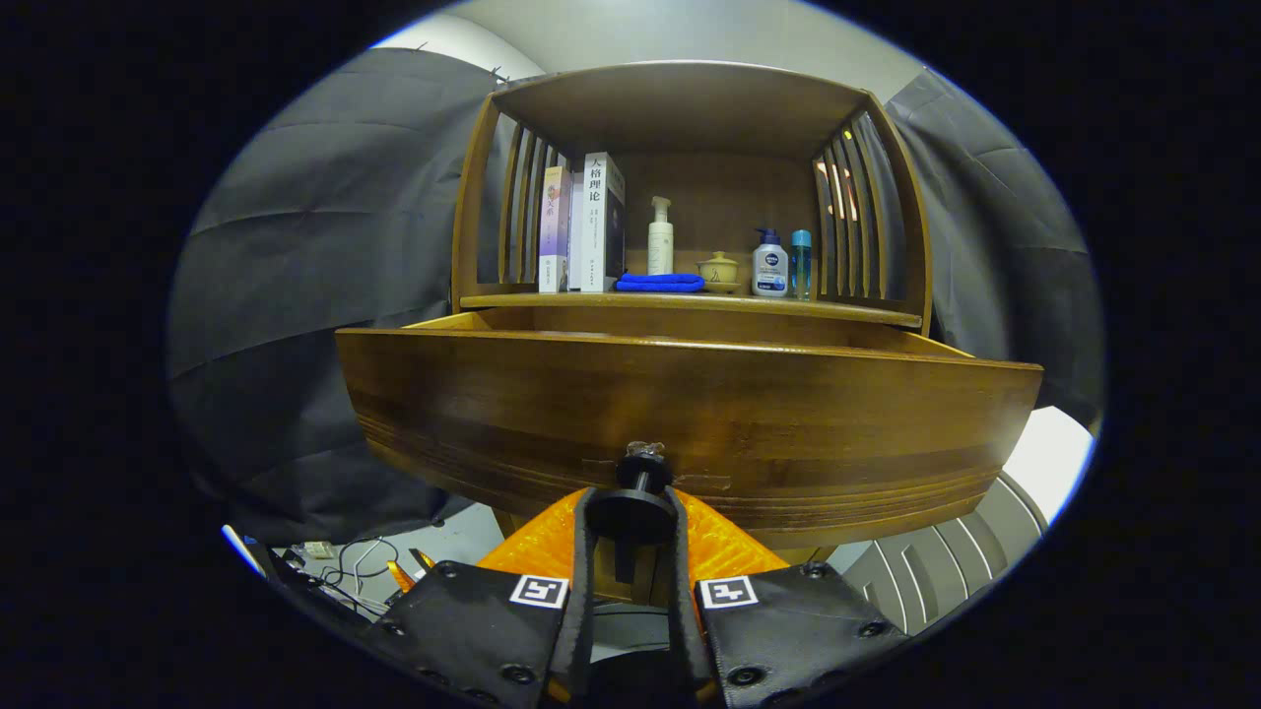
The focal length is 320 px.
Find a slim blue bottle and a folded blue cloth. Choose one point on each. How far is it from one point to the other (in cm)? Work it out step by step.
Slim blue bottle: at (801, 263), depth ≈ 48.4 cm
Folded blue cloth: at (660, 280), depth ≈ 47.5 cm
Gap in the image plane ≈ 25.5 cm
Depth gap = 48.4 - 47.5 = 0.9 cm
Straight-line distance = √(gap in the image plane² + depth gap²) = √(25.5² + 0.9²) = 25.5 cm
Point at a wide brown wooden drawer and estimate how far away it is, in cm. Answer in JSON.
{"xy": [690, 414], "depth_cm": 13.8}
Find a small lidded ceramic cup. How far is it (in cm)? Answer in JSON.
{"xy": [718, 270], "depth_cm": 51.1}
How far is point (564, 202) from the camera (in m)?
0.432
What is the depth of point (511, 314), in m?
0.400
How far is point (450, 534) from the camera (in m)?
0.797
